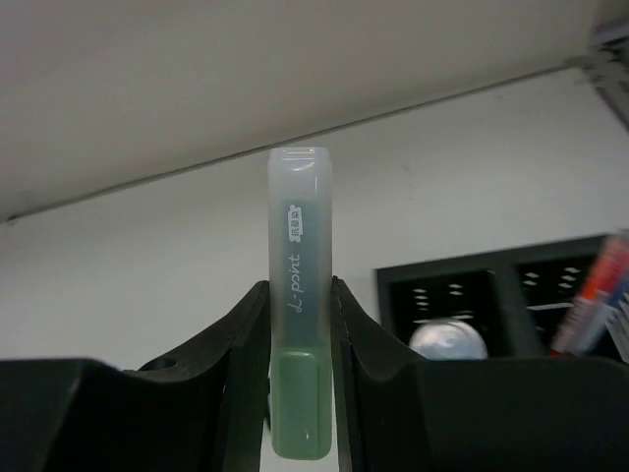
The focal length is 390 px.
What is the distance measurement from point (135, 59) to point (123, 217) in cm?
26.6

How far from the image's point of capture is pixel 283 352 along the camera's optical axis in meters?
0.14

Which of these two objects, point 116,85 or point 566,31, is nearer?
point 566,31

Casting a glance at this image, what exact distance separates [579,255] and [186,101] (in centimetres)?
56.0

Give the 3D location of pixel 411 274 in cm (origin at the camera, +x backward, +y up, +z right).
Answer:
(-29.9, -2.8, 7.3)

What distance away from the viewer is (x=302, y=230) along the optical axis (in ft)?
0.44

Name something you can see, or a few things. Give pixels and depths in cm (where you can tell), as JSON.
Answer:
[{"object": "small round clear tub", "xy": [448, 340]}, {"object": "stubby green marker", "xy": [300, 393], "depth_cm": 14.1}]

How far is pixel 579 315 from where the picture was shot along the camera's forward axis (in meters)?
0.28

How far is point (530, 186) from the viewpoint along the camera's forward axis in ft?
1.51

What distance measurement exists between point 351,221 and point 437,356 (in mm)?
241

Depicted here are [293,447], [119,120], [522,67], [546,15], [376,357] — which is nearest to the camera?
[376,357]

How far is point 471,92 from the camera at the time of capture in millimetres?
580

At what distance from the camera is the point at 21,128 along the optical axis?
640 millimetres

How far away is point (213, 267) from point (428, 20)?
0.44 m

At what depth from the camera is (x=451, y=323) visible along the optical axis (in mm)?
319

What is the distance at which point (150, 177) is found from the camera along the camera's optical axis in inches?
28.43

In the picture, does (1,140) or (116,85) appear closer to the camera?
(116,85)

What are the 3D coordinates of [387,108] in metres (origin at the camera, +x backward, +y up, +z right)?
(-0.621, 0.209, 0.114)
